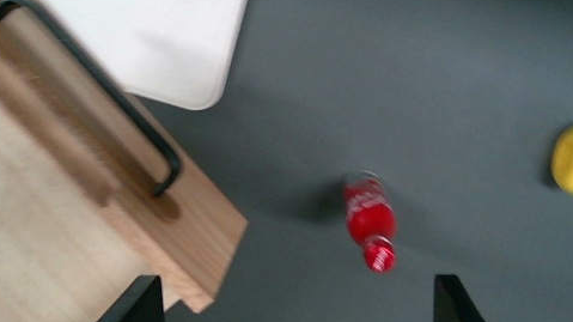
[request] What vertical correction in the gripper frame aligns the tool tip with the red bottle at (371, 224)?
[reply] Down 8.9 cm
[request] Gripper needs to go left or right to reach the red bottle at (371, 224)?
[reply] Right
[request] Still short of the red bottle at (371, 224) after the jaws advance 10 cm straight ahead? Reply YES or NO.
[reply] YES
